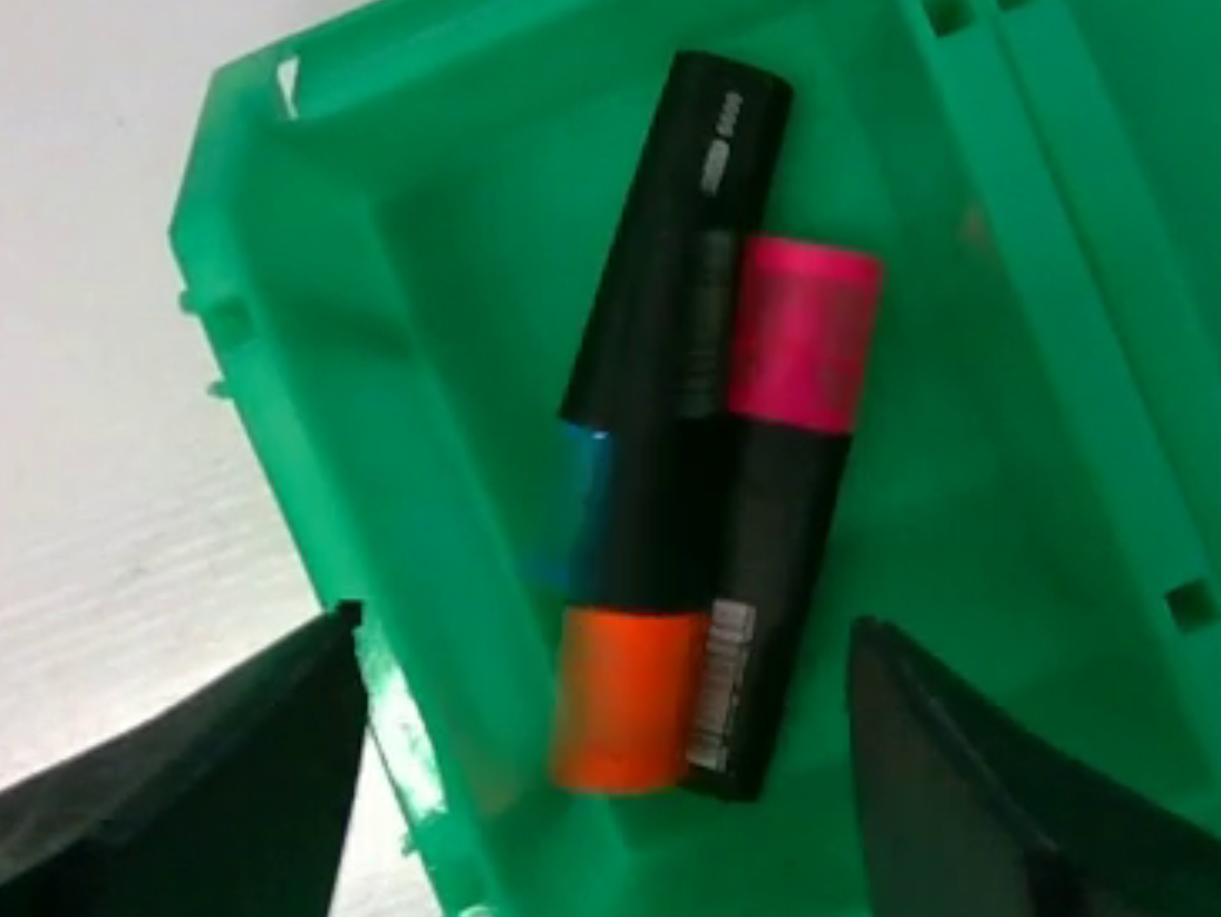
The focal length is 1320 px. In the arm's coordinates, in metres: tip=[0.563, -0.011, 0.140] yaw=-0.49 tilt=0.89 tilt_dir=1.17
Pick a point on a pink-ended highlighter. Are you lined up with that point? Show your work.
Pink-ended highlighter: pixel (804, 322)
Where the gripper would land if it went straight down: (684, 596)
Error right in the picture: about 0.022 m
Error up in the picture: about 0.050 m
Picture right, in the arm's axes = (cos(yaw), sin(yaw)) = (cos(-0.49), sin(-0.49)) = (0.882, -0.471)
Picture up, in the arm's axes = (-sin(yaw), cos(yaw)) = (0.471, 0.882)
Move = error right * picture right + error up * picture up = 0.022 * (0.882, -0.471) + 0.050 * (0.471, 0.882) = (0.043, 0.034) m
New position = tip + move = (0.563, -0.011) + (0.043, 0.034) = (0.606, 0.023) m
Length of the move = sqrt(0.043^2 + 0.034^2) = 0.055 m
Lined up (within 0.02 m)? 0.055 >= 0.02, so no
